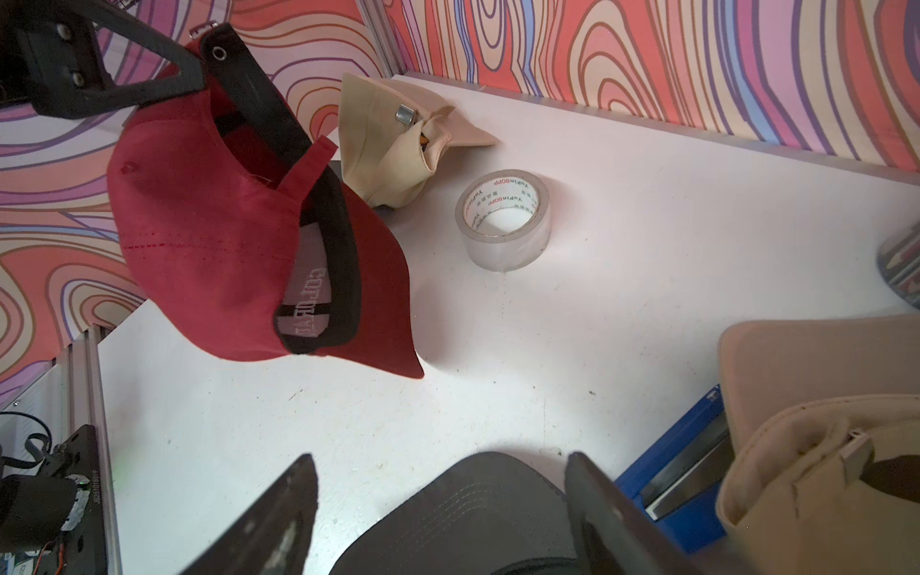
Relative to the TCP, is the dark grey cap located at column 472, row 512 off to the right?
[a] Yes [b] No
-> a
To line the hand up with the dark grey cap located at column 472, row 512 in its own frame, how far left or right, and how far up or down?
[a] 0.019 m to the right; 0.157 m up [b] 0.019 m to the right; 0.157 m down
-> b
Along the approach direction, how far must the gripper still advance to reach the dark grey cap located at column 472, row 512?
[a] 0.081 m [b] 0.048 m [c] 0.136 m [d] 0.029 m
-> a
